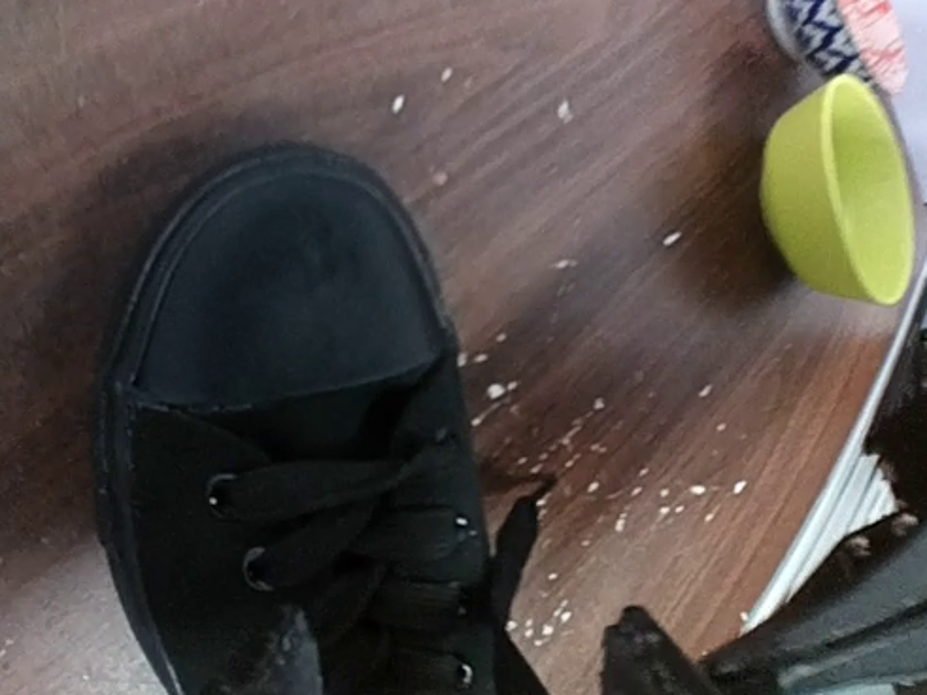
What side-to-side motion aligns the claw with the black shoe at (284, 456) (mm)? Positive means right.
-34
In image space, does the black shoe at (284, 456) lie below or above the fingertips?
above
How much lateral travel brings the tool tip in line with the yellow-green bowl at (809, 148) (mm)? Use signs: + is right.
149
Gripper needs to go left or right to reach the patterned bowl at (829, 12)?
right
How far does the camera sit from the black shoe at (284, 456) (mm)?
116
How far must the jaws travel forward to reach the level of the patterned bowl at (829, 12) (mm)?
238
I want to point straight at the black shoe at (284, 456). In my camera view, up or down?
up
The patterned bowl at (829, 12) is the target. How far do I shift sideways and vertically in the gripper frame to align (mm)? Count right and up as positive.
[187, 117]
